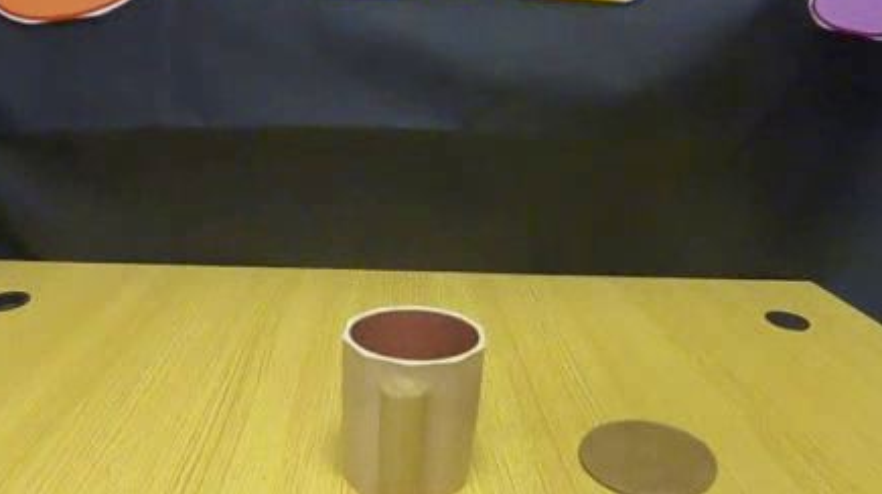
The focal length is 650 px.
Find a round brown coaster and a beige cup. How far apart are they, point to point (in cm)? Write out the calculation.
Round brown coaster: at (649, 460), depth ≈ 33.9 cm
Beige cup: at (414, 343), depth ≈ 34.4 cm
Gap in the image plane ≈ 16.1 cm
Depth gap = 34.4 − 33.9 = 0.5 cm
Total distance = √(gap in the image plane² + depth gap²) = √(16.1² + 0.5²) = 16.1 cm
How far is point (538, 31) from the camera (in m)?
0.591
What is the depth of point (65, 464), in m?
0.335
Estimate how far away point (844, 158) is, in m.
0.572
